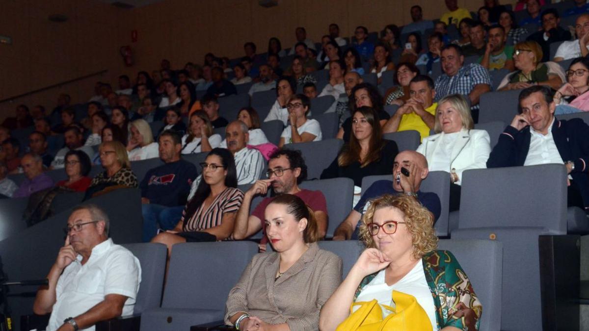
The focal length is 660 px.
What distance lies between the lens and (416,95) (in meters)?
4.38

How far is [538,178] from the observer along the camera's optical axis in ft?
8.72

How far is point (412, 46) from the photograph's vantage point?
686 centimetres

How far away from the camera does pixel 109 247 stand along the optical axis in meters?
3.02

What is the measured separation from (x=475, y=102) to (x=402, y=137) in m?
1.01

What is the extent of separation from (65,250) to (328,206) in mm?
1262

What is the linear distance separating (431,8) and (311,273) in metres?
7.02

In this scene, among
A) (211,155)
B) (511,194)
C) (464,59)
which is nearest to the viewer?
(511,194)

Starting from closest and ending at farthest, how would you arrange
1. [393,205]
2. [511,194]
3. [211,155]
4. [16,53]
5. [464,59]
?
[393,205]
[511,194]
[211,155]
[464,59]
[16,53]

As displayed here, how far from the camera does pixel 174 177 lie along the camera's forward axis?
4.45 m

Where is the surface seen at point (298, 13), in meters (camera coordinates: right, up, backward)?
(0.06, 2.31, -10.02)

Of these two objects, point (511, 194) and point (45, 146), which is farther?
point (45, 146)

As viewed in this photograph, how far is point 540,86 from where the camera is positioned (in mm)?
3295

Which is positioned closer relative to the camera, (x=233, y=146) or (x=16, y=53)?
(x=233, y=146)

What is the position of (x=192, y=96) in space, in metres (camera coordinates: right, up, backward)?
(-1.12, 0.76, -7.23)

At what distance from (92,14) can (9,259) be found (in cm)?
814

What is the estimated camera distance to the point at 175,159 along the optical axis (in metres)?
4.59

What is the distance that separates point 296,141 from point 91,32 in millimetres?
7243

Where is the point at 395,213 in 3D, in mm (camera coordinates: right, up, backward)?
(319, -150, -2076)

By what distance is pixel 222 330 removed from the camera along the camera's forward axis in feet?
7.52

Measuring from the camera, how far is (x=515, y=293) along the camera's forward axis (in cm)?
246

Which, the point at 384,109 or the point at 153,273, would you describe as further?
the point at 384,109

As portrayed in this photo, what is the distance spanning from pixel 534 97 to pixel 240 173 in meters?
1.89
